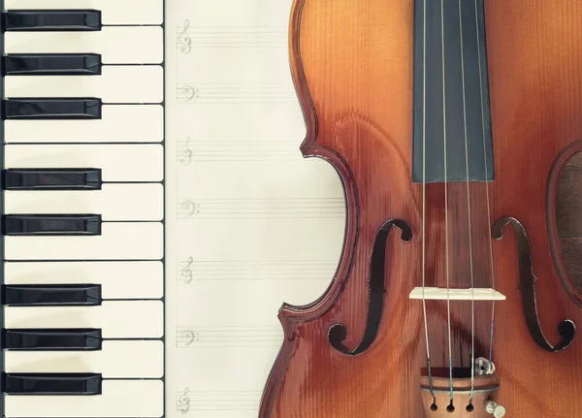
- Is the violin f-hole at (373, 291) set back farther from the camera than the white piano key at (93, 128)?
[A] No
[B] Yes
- A
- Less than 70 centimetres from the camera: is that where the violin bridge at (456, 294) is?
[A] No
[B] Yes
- B
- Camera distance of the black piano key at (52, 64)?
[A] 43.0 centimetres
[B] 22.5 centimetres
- A
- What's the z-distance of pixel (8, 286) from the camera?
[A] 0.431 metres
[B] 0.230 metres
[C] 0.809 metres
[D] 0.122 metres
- A
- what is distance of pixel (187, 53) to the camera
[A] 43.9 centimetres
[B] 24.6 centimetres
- A
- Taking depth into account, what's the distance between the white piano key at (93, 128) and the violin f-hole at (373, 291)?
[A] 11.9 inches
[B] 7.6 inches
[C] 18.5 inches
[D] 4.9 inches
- B
